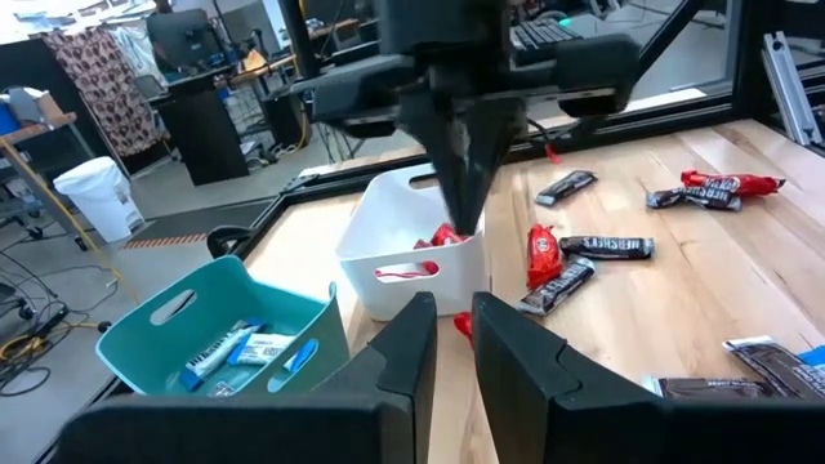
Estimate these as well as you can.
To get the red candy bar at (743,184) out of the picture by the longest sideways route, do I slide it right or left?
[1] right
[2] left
2

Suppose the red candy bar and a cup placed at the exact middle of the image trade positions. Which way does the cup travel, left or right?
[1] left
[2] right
2

